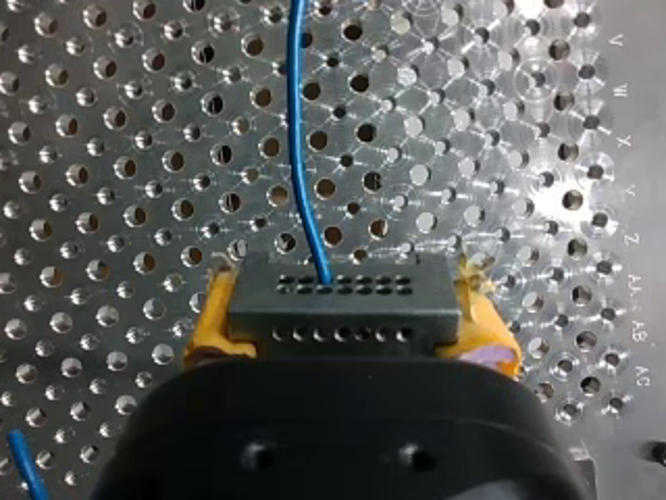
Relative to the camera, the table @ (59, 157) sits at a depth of 0.258 m.
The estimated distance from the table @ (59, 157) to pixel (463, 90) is 0.167 m.
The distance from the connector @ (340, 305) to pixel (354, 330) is 0.005 m.
